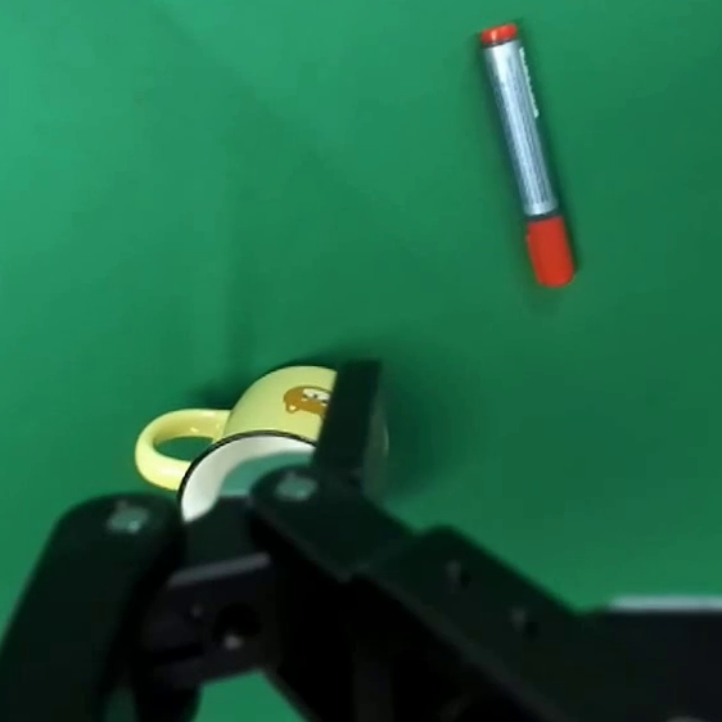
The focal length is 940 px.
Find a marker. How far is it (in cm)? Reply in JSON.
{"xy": [523, 140], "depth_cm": 44.1}
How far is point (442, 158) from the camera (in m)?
0.462
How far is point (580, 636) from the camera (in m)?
0.083
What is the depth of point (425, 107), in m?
0.453
